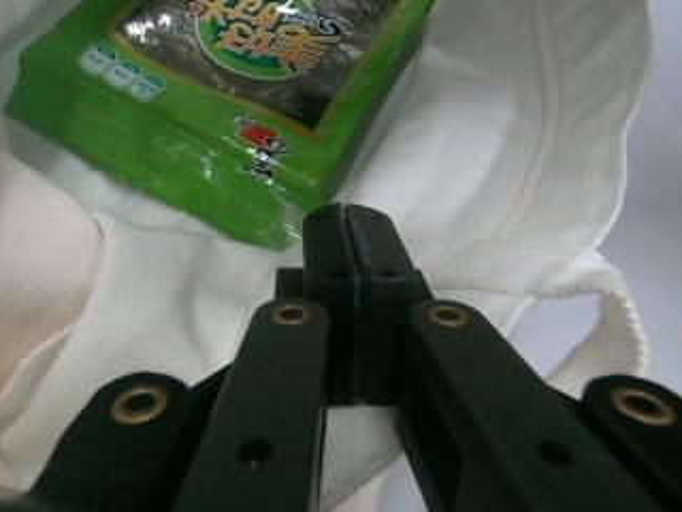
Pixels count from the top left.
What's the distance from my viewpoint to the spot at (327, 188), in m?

0.156

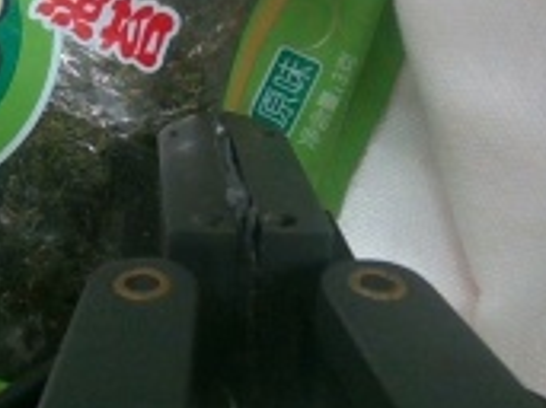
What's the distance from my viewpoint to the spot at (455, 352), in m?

0.061

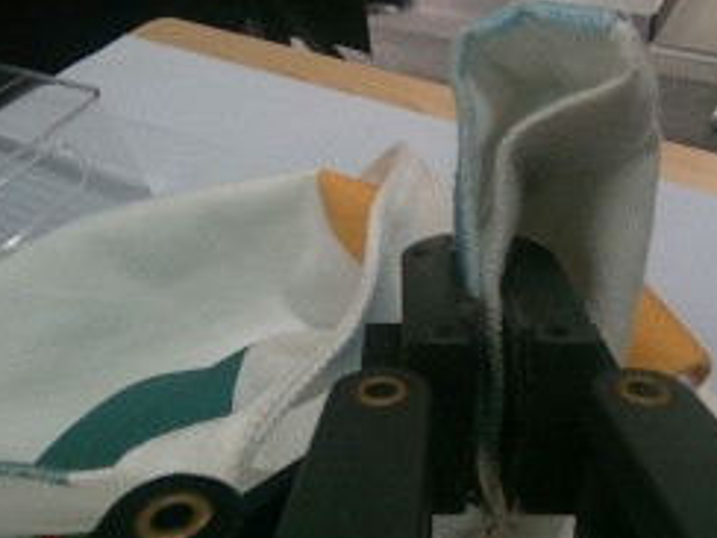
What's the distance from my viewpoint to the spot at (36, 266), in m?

0.271

